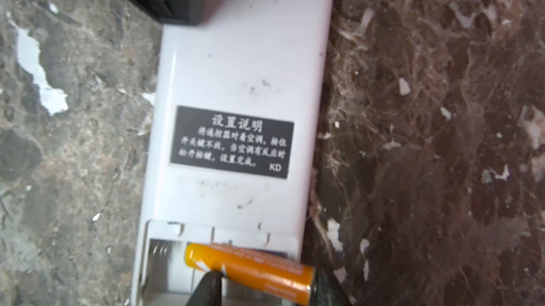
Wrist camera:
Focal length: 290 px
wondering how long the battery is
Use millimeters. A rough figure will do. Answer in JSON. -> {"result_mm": 40}
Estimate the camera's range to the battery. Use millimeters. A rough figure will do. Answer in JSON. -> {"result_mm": 90}
